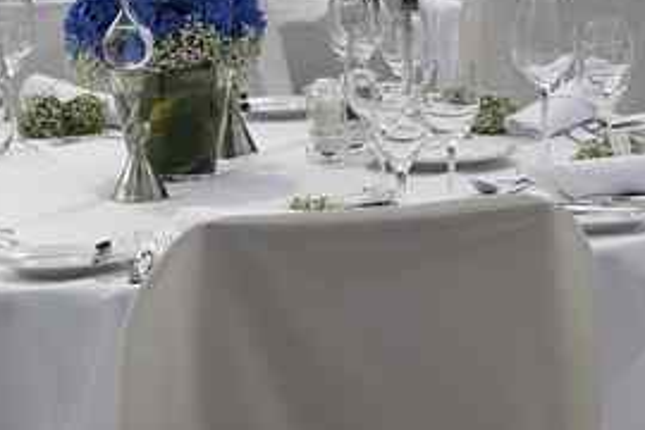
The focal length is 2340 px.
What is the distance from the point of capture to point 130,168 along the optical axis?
129 inches

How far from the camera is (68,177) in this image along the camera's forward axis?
11.3 ft

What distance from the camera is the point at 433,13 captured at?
5.47 m

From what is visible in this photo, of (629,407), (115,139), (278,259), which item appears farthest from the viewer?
(115,139)

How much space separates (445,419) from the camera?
2.46 m

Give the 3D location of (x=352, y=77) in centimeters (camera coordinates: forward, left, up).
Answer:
(320, -4, 19)

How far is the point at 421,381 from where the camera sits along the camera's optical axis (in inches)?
96.2

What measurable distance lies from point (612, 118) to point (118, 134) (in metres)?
0.79

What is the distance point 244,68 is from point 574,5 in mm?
1249

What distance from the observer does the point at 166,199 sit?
3261 millimetres

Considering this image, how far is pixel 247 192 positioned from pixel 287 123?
0.61m

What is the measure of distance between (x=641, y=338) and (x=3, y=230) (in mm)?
839

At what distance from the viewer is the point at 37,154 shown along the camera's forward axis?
142 inches

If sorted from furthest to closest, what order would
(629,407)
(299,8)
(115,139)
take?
(299,8) → (115,139) → (629,407)

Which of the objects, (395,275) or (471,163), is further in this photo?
(471,163)

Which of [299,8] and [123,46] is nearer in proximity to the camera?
[123,46]

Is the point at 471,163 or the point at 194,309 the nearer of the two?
the point at 194,309

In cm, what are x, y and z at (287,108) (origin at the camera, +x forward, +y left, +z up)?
(394, 6, 18)

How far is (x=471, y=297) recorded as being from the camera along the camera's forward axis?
2412 mm

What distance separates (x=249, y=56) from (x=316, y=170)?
0.19 meters

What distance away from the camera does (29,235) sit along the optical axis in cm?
304

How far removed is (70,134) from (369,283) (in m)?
1.45

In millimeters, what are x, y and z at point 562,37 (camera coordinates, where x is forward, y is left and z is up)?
(3342, -342, 254)
